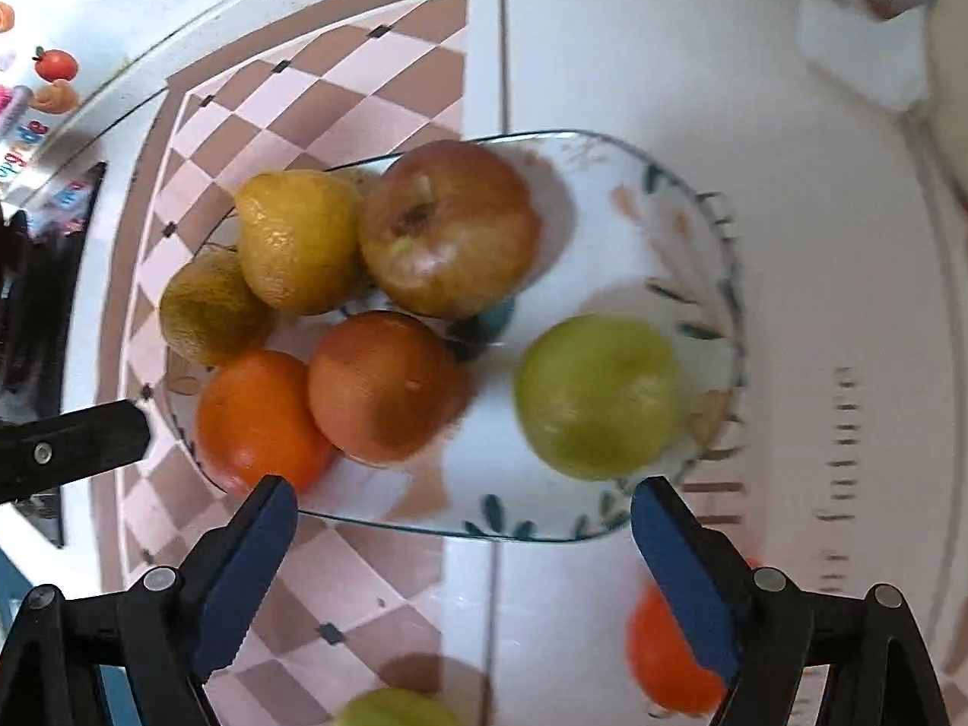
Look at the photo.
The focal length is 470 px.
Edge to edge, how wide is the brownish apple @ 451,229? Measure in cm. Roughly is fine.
It's about 6 centimetres across.
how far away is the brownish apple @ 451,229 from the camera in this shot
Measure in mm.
I'd estimate 142 millimetres.
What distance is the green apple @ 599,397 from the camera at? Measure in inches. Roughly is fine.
Approximately 5 inches.
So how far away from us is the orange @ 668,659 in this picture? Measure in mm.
It's 118 millimetres away.
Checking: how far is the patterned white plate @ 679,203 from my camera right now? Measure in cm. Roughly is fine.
The camera is 15 centimetres from the patterned white plate @ 679,203.
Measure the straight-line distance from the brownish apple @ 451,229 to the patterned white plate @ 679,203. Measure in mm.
It's about 86 millimetres.
